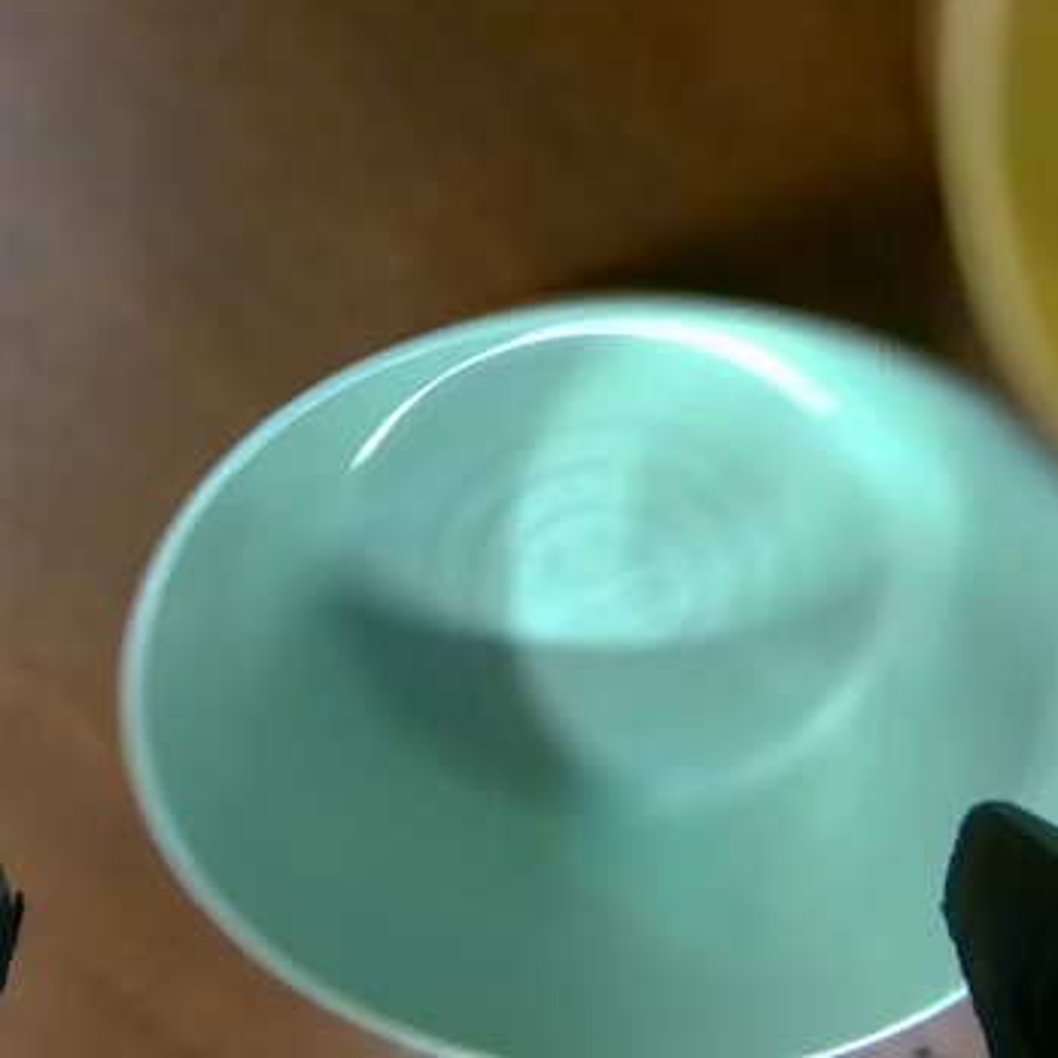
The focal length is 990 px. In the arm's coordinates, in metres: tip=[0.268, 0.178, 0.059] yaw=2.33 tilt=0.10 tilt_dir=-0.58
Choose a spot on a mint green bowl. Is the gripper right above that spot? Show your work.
Mint green bowl: pixel (636, 661)
Spot straight below the gripper: (531, 525)
Error right in the picture ~ 0.018 m
Error up in the picture ~ -0.026 m
Picture right, in the arm's axes = (cos(yaw), sin(yaw)) = (cos(2.33), sin(2.33)) = (-0.688, 0.725)
Picture up, in the arm's axes = (-sin(yaw), cos(yaw)) = (-0.725, -0.688)
Move = error right * picture right + error up * picture up = 0.018 * (-0.688, 0.725) + (-0.026) * (-0.725, -0.688) = (0.006, 0.031) m
Target = tip + move = (0.268, 0.178) + (0.006, 0.031) = (0.274, 0.209) m
Distance to move = sqrt(0.006**2 + 0.031**2) = 0.032 m
Lined up (within 0.02 m)? 0.032 >= 0.02, so no
